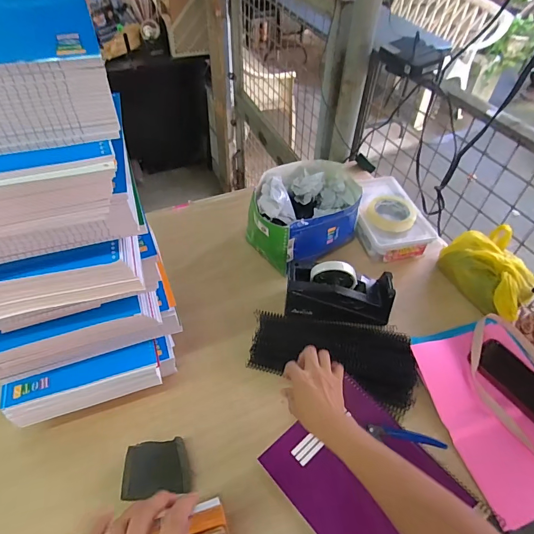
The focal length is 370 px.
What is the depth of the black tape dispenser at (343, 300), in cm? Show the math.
Endpoints: (286, 287), (394, 300)
Actual size ≈ 20.3 cm
Apparent size = √((394 - 286)² + (300 - 287)²) = 109 px
Distance from the camera = focal length · actual size / apparent size = 370 · 20.3 / 109 = 68.9 cm
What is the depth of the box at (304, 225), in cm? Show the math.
Endpoints: (284, 165), (284, 276)
Actual size ≈ 24.7 cm
Apparent size = 276 - 165 = 111 px
Distance from the camera = focal length · actual size / apparent size = 370 · 24.7 / 111 = 82.3 cm
